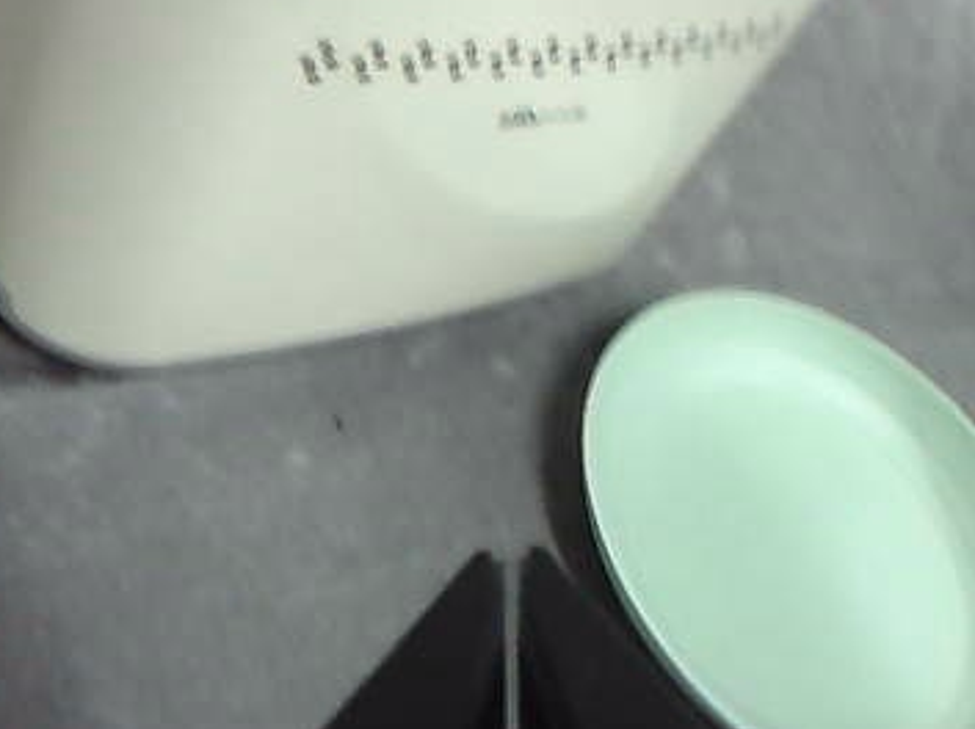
gripper move toward the toaster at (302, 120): left by 5 centimeters / up by 0 centimeters / forward by 19 centimeters
the plate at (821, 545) separation from fingertips: 37 centimeters
